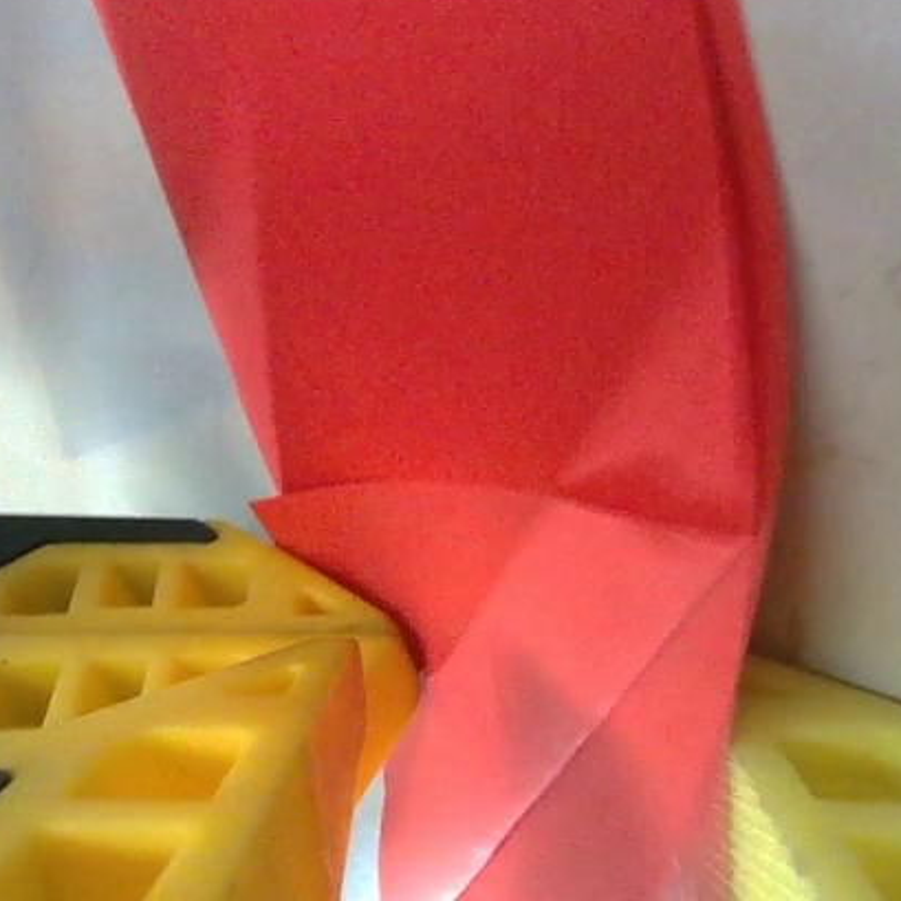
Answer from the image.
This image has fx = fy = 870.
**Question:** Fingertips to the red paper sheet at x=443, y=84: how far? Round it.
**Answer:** 6 cm

